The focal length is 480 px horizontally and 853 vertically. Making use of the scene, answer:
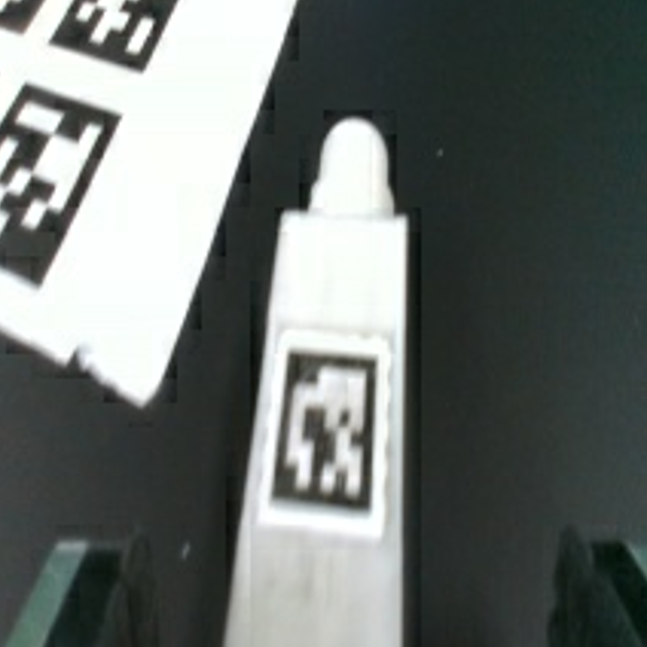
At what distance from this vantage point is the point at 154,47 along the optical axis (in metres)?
0.198

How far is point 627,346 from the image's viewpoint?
0.133 meters

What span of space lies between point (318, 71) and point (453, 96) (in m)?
0.051

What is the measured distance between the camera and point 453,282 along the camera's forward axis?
146 millimetres

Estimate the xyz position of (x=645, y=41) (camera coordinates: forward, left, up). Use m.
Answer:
(0.177, -0.119, 0.059)

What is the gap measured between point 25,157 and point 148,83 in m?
0.047

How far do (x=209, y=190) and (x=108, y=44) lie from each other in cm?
7.1

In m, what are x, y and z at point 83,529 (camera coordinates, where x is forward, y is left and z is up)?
(0.127, 0.063, -0.030)

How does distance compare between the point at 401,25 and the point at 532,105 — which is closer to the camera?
the point at 532,105

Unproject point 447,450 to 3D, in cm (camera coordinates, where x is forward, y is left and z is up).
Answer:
(12.7, -3.3, -1.9)

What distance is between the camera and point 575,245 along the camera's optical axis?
5.77 inches

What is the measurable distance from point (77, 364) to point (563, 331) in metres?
0.142

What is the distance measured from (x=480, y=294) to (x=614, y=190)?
0.051 m

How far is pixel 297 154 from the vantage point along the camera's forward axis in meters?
0.170

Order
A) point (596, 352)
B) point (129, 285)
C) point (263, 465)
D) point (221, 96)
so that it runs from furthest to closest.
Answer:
point (221, 96) → point (129, 285) → point (596, 352) → point (263, 465)

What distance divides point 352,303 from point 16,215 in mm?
131

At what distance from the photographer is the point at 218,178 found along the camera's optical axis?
0.169m

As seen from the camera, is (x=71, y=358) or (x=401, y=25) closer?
(x=71, y=358)

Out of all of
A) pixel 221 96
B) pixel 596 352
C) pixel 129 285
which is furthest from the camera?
pixel 221 96

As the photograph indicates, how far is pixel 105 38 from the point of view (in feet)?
0.664

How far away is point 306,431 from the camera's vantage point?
0.322 ft

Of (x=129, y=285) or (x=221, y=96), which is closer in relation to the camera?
(x=129, y=285)

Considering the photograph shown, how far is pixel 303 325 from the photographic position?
107 millimetres
